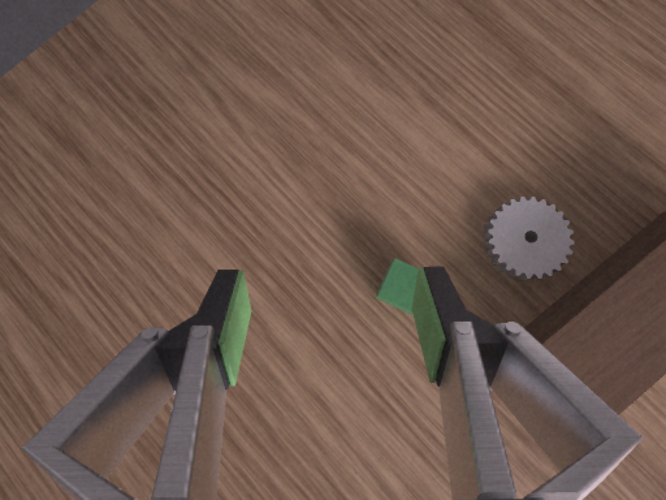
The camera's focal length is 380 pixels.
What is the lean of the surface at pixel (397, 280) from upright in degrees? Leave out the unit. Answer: 90
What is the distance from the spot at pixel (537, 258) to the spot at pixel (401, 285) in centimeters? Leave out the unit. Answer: 9
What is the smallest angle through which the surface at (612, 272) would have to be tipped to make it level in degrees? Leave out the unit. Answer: 90
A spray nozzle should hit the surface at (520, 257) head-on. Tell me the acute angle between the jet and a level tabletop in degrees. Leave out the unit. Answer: 90
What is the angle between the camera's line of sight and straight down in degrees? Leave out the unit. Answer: 11
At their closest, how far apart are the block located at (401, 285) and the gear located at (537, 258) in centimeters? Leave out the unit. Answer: 4
